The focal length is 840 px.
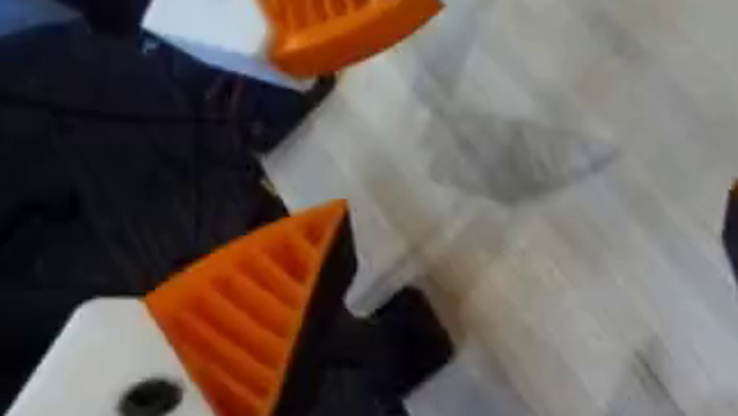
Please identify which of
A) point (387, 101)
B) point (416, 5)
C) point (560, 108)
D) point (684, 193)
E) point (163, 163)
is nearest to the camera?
point (416, 5)

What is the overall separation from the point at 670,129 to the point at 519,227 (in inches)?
3.53

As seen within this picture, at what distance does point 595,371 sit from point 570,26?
0.18m

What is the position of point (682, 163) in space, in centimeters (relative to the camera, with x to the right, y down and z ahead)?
(14.6, -2.1, 37.5)

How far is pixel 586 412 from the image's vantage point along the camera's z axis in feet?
1.25

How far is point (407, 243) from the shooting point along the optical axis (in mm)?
452

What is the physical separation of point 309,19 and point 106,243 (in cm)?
159.8

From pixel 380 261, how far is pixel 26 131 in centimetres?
171.2

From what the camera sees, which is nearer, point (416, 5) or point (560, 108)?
point (416, 5)

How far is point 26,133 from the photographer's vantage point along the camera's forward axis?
6.512ft

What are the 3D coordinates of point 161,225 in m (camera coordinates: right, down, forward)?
(-0.392, 0.031, 1.709)

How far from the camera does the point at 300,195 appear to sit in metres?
0.50

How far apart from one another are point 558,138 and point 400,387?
0.488 ft

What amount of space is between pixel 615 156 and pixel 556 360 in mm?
103

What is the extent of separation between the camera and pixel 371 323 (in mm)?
430

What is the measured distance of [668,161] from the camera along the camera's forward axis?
1.244 feet

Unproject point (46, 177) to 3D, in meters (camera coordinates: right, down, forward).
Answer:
(-0.673, -0.068, 1.922)

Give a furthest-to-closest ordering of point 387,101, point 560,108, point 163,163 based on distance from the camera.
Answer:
1. point 163,163
2. point 387,101
3. point 560,108

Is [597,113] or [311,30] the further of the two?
[597,113]

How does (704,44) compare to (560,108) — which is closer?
(704,44)

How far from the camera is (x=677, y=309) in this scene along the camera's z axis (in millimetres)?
365

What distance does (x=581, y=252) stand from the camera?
395mm

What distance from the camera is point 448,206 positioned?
0.44 meters
